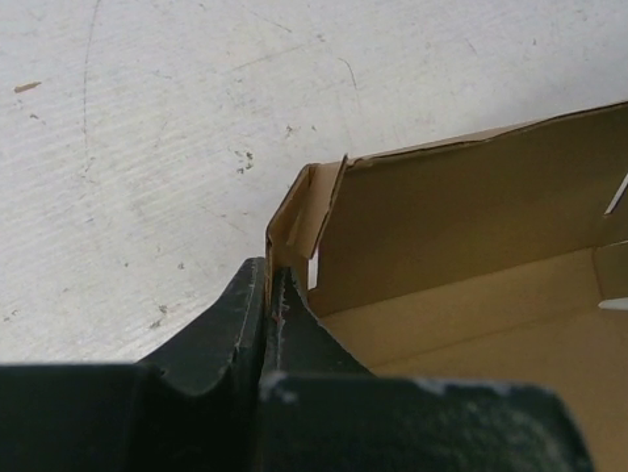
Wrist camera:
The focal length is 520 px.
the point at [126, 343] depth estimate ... 20 centimeters
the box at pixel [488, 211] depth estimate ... 19 centimeters
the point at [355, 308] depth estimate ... 21 centimeters
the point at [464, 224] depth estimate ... 19 centimeters
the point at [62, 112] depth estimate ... 23 centimeters
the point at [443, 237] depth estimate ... 19 centimeters
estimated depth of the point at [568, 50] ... 28 centimeters
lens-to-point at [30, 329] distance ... 20 centimeters
